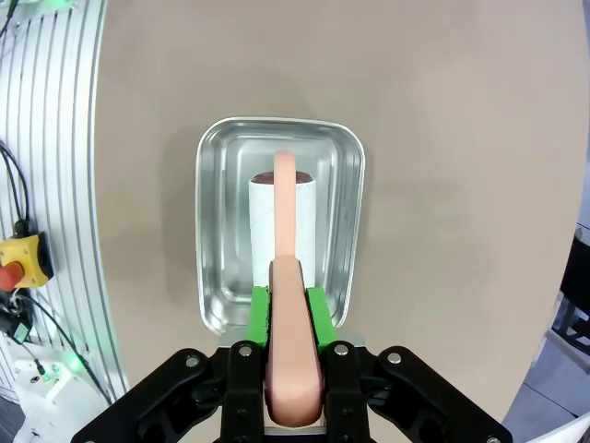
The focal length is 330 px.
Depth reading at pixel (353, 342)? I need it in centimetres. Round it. Somewhere near 12 centimetres.
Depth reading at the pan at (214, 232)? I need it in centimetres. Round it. Somewhere near 30 centimetres.
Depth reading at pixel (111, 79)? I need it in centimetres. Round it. Somewhere near 26 centimetres.
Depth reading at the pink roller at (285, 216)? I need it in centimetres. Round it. Somewhere near 19 centimetres.
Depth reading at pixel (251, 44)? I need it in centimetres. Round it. Somewhere near 27 centimetres.
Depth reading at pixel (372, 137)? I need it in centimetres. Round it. Somewhere near 30 centimetres.
